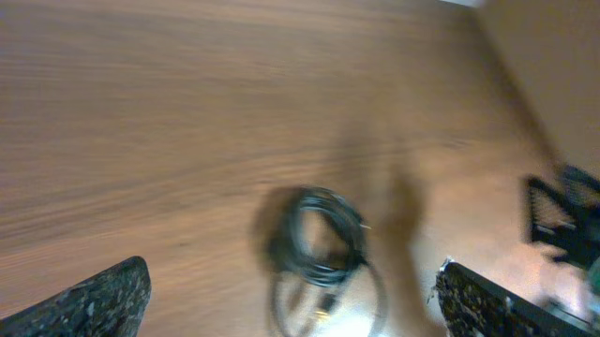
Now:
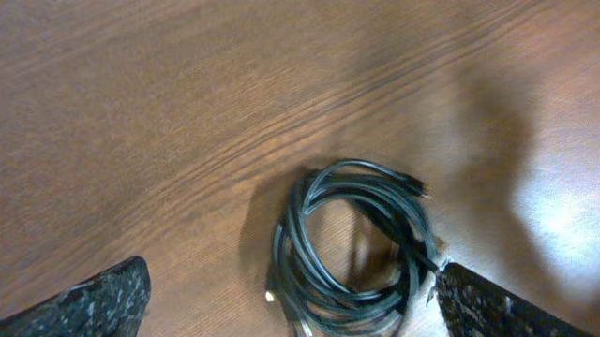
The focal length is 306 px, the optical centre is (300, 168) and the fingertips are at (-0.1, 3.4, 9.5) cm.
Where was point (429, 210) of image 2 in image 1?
[365, 235]
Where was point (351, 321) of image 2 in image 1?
[317, 277]
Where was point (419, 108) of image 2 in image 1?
[368, 178]
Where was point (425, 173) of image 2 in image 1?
[365, 214]
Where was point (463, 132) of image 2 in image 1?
[388, 199]
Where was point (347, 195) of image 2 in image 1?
[324, 210]
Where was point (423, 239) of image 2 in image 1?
[360, 248]
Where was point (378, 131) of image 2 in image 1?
[344, 182]
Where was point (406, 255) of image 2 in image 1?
[350, 253]
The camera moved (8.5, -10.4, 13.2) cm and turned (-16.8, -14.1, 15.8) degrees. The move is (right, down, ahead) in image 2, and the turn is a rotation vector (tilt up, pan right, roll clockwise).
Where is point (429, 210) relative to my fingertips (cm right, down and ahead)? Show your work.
Match in image 1: (365, 235)
Lens distortion: small
With the camera's turn undone = (365, 235) rotated by (16.8, 14.1, -15.8) degrees = (453, 114)
Parallax in y = 114 - 210 = -96 px
Pixels from centre = 114 - 168 = -54 px
Depth = (focal length · move down - pixels from centre · move ahead) / parallax = (306 · (-10.4) - (-54) · 13.2) / (-96) = (-3182.4 - (-712.8)) / (-96) = -2469.6 / (-96) = 25.7 cm
Right of the camera = (x - centre x) · depth / focal length = (429 - 300) · 25.7 / 306 = 10.8 cm
Down from the camera = (y - centre y) · depth / focal length = (210 - 168) · 25.7 / 306 = 3.5 cm
Offset = (right, down, depth) - fingertips = (10.8, 3.5, 25.7) - (-0.1, 3.4, 9.5) = (10.9, 0.1, 16.2) cm
If I closed now, would that point be between the fingertips? no
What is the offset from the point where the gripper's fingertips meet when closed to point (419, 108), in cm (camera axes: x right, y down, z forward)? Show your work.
Match in image 1: (368, 178)
Lens distortion: small
With the camera's turn undone = (368, 178) rotated by (16.8, 14.1, -15.8) degrees = (445, 50)
Parallax in y = 50 - 108 = -58 px
Pixels from centre = 50 - 168 = -118 px
Depth = (focal length · move down - pixels from centre · move ahead) / parallax = (306 · (-10.4) - (-118) · 13.2) / (-58) = (-3182.4 - (-1557.6)) / (-58) = -1624.8 / (-58) = 28.0 cm
Right of the camera = (x - centre x) · depth / focal length = (419 - 300) · 28.0 / 306 = 10.9 cm
Down from the camera = (y - centre y) · depth / focal length = (108 - 168) · 28.0 / 306 = -5.5 cm
Offset = (right, down, depth) - fingertips = (10.9, -5.5, 28.0) - (-0.1, 3.4, 9.5) = (11.0, -8.9, 18.5) cm
If I closed now, would that point be between the fingertips? no
